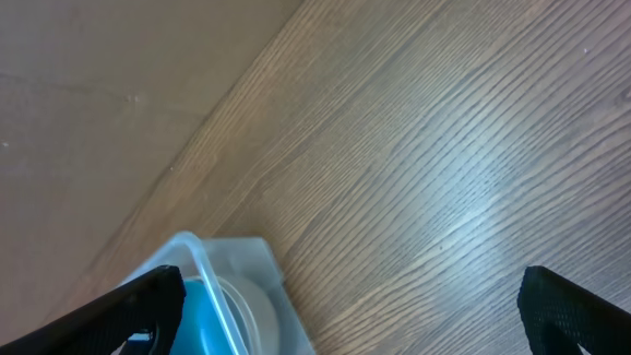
The container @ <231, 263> is at a depth of 459mm.
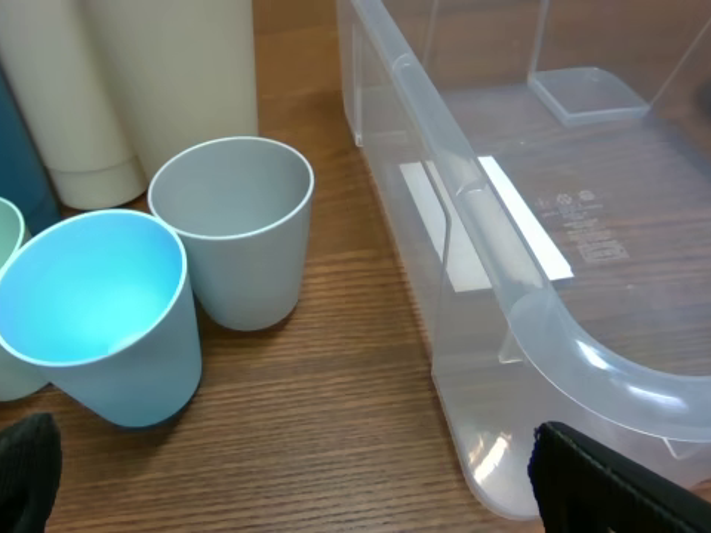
The container @ <572, 182> is at a depth of 335mm.
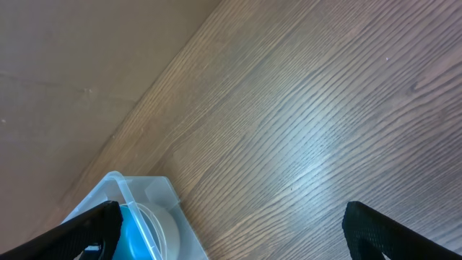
The container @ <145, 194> is at a depth of 488mm.
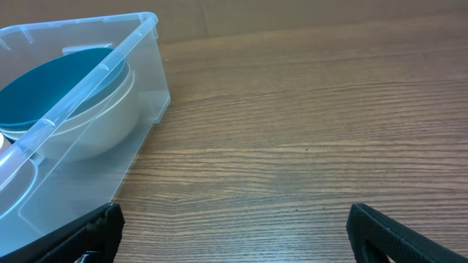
The blue bowl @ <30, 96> is at a depth of 327mm.
